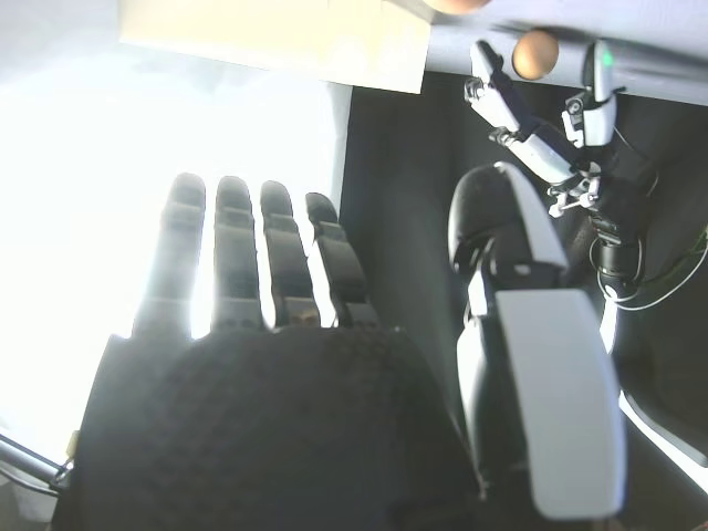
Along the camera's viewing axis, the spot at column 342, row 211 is 99 cm out.
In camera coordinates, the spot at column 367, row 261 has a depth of 100 cm.
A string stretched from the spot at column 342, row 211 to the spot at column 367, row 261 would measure 16 cm.
